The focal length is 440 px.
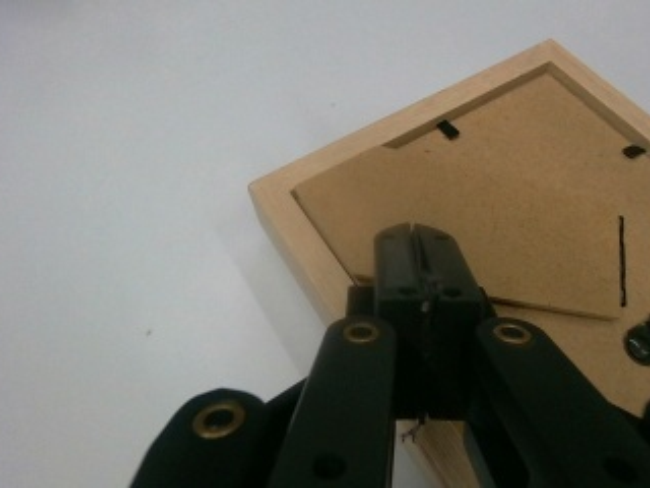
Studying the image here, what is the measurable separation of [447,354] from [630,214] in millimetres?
84

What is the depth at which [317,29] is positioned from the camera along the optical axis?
0.204 metres

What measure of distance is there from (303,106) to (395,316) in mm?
128

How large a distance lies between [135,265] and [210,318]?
32mm

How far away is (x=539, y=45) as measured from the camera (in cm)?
14.8

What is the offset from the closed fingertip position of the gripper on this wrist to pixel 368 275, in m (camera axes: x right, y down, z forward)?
(-0.009, 0.001, -0.007)

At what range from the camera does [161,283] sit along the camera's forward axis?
0.478 feet

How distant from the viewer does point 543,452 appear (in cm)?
4.7

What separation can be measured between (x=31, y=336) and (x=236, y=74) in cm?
12.3

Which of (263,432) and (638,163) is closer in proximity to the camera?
(263,432)

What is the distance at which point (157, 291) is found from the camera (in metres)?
0.145

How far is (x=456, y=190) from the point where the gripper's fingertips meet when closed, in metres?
0.027

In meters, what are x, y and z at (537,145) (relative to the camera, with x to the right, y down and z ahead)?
(0.066, -0.031, 0.131)

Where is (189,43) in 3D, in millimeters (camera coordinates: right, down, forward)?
(-59, -89, 202)

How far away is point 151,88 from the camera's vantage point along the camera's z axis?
18.9 centimetres

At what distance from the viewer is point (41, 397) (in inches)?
5.16

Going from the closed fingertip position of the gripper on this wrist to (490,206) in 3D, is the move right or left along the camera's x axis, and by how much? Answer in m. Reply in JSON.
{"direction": "right", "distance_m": 0.025}

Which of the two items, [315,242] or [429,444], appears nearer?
[429,444]

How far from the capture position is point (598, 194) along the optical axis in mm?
122

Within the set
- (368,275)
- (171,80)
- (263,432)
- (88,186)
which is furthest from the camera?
(171,80)

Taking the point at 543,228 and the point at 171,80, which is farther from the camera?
the point at 171,80

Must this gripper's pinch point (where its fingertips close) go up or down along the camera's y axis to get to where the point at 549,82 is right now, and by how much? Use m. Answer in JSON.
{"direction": "up", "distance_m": 0.062}

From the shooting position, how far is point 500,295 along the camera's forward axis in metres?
0.104

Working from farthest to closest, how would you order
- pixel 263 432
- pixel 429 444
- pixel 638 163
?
pixel 638 163
pixel 429 444
pixel 263 432

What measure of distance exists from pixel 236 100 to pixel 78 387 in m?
0.117

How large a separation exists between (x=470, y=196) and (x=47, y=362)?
0.130 meters

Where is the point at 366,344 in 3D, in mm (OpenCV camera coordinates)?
(7, 15, 67)
